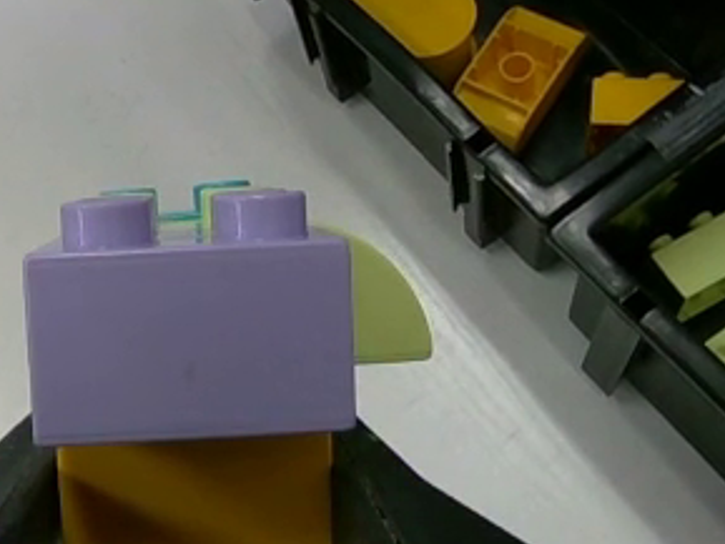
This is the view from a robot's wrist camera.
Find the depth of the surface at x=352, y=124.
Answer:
It's roughly 42.4 cm from the lens.
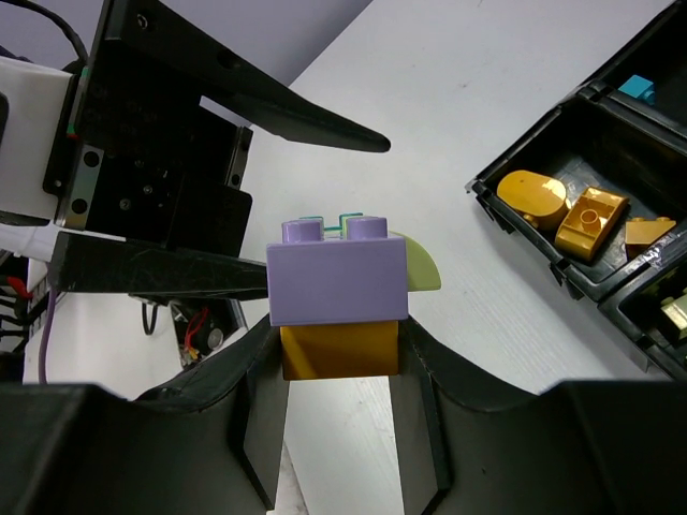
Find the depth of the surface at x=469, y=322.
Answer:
It's roughly 40.6 cm from the lens.
